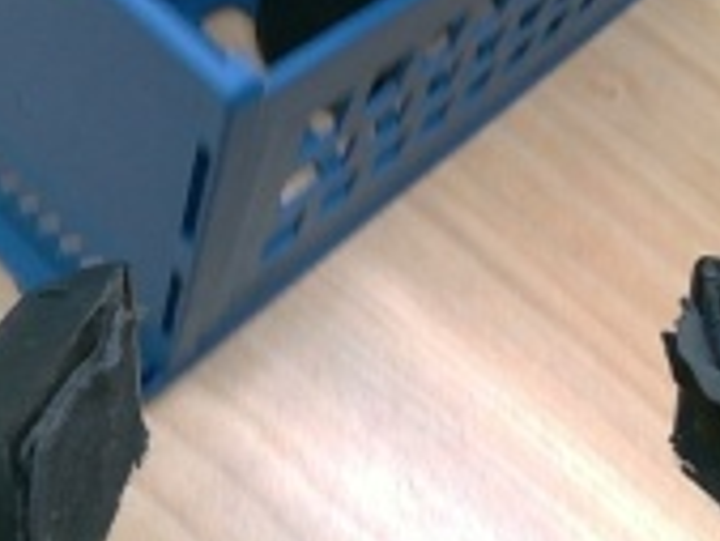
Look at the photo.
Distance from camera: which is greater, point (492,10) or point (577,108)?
point (577,108)

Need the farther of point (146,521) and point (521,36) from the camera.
point (521,36)

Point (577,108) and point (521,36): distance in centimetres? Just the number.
6

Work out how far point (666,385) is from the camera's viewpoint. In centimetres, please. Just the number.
23

